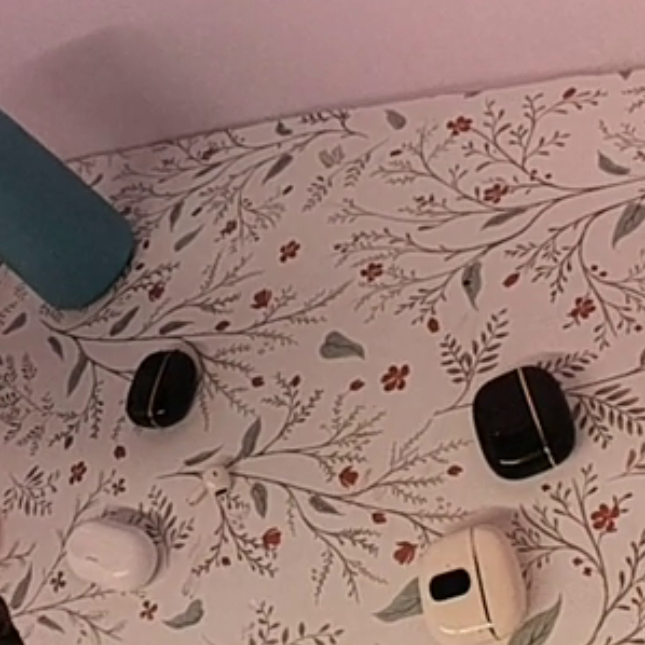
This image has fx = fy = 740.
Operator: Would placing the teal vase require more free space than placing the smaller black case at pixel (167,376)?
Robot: Yes.
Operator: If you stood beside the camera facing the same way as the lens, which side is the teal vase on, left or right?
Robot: Left.
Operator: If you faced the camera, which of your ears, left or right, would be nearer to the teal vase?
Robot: Right.
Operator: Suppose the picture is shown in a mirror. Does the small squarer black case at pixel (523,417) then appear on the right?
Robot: No.
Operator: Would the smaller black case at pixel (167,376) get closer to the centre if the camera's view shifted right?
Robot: No.
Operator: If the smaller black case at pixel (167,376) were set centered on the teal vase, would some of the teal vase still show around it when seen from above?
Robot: Yes.
